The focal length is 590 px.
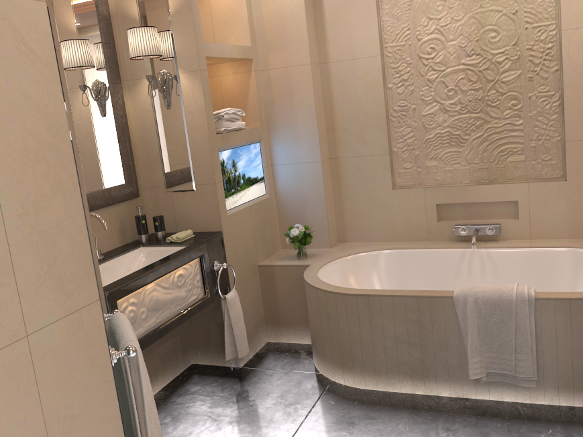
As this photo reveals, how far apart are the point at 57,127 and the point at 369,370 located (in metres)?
2.34

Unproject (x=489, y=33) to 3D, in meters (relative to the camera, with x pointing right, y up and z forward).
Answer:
(1.20, 1.12, 3.55)

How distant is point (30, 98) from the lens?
3.83 feet

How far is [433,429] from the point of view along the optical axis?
2.73m

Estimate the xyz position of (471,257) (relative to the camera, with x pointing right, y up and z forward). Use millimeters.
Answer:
(1120, -240, 3687)

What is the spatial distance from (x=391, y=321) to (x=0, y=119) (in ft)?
7.57

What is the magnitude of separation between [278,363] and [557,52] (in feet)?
8.13

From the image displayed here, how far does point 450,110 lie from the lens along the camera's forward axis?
12.2ft

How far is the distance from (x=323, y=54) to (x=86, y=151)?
169 centimetres

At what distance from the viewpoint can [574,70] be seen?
3.39 m

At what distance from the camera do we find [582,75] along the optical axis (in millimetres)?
3377

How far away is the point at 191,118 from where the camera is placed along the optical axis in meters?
3.39

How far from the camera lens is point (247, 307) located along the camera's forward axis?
3.73 meters

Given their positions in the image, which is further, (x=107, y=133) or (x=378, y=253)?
(x=378, y=253)

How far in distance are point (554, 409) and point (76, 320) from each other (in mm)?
2359

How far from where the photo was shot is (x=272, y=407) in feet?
10.2

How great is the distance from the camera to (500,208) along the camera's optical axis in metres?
3.76

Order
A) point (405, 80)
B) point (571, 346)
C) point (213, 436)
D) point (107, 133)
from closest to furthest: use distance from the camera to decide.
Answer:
point (571, 346) < point (213, 436) < point (107, 133) < point (405, 80)

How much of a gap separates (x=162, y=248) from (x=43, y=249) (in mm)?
2134

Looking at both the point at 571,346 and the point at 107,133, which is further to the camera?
the point at 107,133

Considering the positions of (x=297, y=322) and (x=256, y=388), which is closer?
(x=256, y=388)

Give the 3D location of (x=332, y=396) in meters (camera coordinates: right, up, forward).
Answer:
(0.22, -0.94, 3.15)

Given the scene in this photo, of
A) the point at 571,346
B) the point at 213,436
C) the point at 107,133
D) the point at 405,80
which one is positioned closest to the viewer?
the point at 571,346
